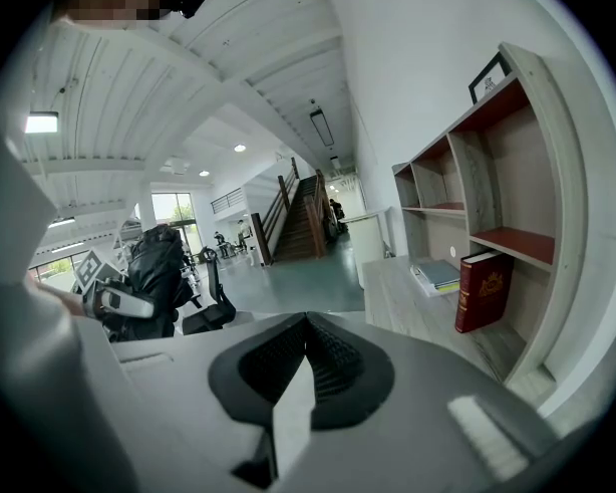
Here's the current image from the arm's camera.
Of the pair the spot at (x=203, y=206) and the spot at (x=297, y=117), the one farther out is the spot at (x=203, y=206).
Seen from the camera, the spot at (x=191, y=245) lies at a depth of four hundred seventy-eight centimetres.
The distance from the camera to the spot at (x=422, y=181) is fifty-four centimetres.
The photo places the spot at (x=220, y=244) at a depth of four hundred eighty-one centimetres.
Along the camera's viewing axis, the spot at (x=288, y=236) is four hundred eleven centimetres out.
